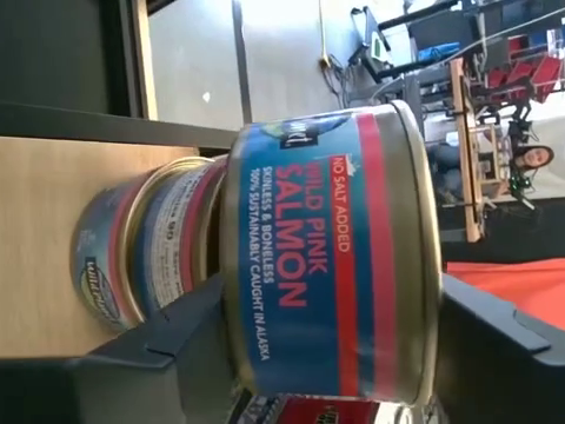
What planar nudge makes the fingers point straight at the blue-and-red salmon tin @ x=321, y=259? The horizontal and vertical correction to target the blue-and-red salmon tin @ x=321, y=259 is 0.2in left and 0.7in up.
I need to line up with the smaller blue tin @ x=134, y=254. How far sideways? Taken left-right from the claw, the smaller blue tin @ x=134, y=254 is located 2.6in left.
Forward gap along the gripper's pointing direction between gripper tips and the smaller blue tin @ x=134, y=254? Along the tool axis, the smaller blue tin @ x=134, y=254 sits beyond the tool tip by 1.0in.
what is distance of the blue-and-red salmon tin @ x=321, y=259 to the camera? Measured from the camera, the blue-and-red salmon tin @ x=321, y=259 is 3.1in away.
